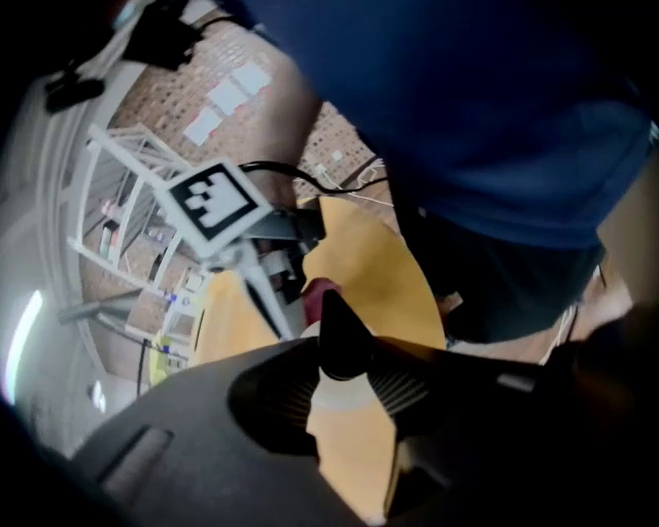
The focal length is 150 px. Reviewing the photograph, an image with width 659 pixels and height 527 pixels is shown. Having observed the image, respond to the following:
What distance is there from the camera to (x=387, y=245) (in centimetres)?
28.3

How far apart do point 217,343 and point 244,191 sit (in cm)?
41.6

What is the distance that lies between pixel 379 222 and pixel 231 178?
28.2 cm

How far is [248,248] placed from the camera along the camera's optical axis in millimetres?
112

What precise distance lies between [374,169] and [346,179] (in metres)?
0.351

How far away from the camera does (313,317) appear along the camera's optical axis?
0.168 m

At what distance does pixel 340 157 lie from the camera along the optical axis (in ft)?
5.237

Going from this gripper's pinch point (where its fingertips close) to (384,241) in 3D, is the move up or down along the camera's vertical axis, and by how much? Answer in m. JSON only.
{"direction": "up", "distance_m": 0.090}

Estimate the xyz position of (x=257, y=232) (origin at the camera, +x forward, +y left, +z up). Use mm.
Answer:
(113, 61, 22)

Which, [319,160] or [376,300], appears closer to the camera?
[376,300]

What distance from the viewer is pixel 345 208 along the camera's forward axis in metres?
0.412

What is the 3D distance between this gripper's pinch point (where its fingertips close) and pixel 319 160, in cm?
184.4

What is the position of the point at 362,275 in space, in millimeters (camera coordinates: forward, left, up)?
(282, -50, -28)

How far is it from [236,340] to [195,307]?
29.6 cm

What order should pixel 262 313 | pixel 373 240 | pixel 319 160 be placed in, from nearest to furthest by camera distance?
pixel 262 313
pixel 373 240
pixel 319 160

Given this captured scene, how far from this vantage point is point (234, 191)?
0.100 m

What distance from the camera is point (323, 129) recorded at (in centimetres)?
136.9

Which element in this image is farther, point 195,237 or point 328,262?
point 328,262

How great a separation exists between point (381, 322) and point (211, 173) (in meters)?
0.266

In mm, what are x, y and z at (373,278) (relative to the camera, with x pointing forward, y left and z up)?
(267, -66, -32)

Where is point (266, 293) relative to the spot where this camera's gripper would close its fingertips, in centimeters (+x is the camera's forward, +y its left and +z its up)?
(1.3, 6.7, 2.5)

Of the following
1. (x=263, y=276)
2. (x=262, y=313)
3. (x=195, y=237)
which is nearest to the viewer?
(x=195, y=237)

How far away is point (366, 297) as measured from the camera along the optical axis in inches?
10.13

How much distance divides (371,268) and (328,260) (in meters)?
0.106

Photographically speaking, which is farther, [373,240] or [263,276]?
[373,240]

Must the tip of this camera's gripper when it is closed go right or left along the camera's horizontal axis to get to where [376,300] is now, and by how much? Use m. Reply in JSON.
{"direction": "right", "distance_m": 0.058}

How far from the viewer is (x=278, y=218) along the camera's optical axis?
0.125m
